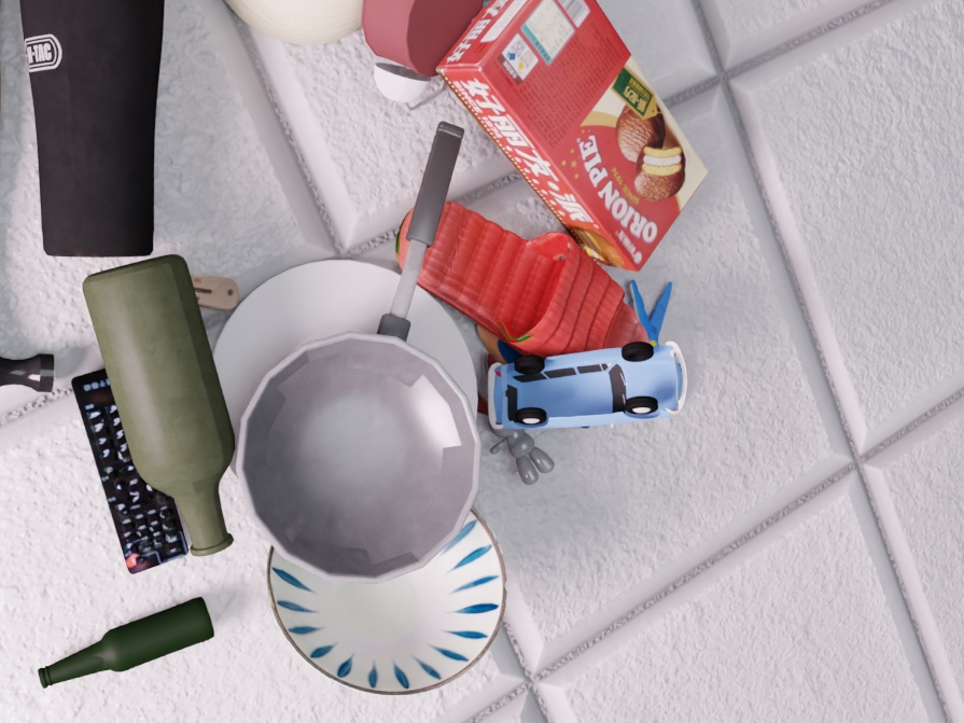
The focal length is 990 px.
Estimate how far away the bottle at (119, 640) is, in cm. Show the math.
Edge pixels: (39, 679), (209, 616)
Actual size parallel to the image plane ≈ 13.1 cm
Size in pixels = √((209 − 39)² + (679 − 616)²) = 181 px
Depth = focal length × actual size / size in pixels = 990 × 13.1 / 181 = 71.7 cm
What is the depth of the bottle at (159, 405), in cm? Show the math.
Edge pixels: (133, 262), (215, 553)
Actual size parallel to the image plane ≈ 20.9 cm
Size in pixels = √((215 − 133)² + (553 − 262)²) = 302 px
Depth = focal length × actual size / size in pixels = 990 × 20.9 / 302 = 68.5 cm
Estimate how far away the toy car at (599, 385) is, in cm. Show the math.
Edge pixels: (487, 399), (686, 377)
Actual size parallel to the image plane ≈ 15.5 cm
Size in pixels = √((686 − 487)² + (399 − 377)²) = 200 px
Depth = focal length × actual size / size in pixels = 990 × 15.5 / 200 = 76.7 cm
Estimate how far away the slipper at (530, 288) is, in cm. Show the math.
Edge pixels: (420, 273), (645, 336)
Actual size parallel to the image plane ≈ 19.0 cm
Size in pixels = √((645 − 420)² + (336 − 273)²) = 234 px
Depth = focal length × actual size / size in pixels = 990 × 19.0 / 234 = 80.4 cm
